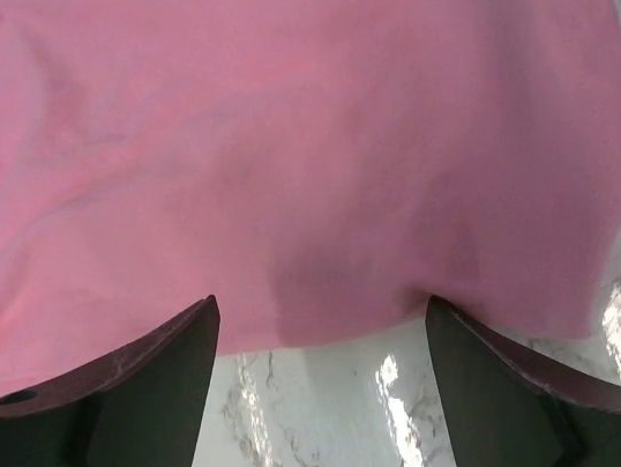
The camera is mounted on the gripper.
(1) What's the distance from my viewpoint to the point at (222, 61)? Roughly is fine.
Solution: About 0.19 meters
(2) What's the distance from my viewpoint to the point at (393, 72)? Roughly is fine.
Solution: About 0.16 meters
(3) What's the distance from my viewpoint to the point at (245, 414)? Roughly is fine.
Solution: About 0.19 meters
(4) What's the distance from my viewpoint to the point at (284, 399)? Roughly is fine.
Solution: About 0.18 meters
(5) What's the distance from my viewpoint to the point at (23, 387)? Roughly is fine.
Solution: About 0.24 meters
(6) What's the distance from my viewpoint to the point at (53, 412)? Roughly is fine.
Solution: About 0.06 meters
(7) Next, the distance between the point at (53, 412) and the point at (393, 72). Roughly is fine.
Solution: About 0.14 meters
(8) Guess how far the point at (376, 424) is from the lens. Roughly is fine.
Solution: About 0.16 meters
